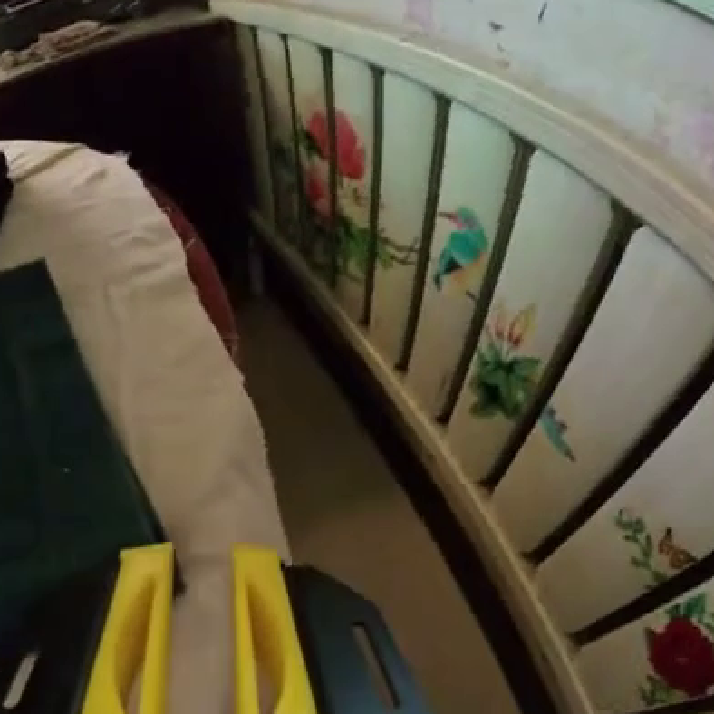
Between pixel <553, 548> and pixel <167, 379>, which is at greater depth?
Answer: Pixel <553, 548> is the farther one.
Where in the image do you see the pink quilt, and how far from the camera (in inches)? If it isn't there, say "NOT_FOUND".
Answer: NOT_FOUND
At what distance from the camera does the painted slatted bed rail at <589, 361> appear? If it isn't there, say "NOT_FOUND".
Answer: Estimated at 23.6 inches.
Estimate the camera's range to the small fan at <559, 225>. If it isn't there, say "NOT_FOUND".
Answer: NOT_FOUND
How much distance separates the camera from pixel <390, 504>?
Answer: Roughly 48.7 inches from the viewpoint.
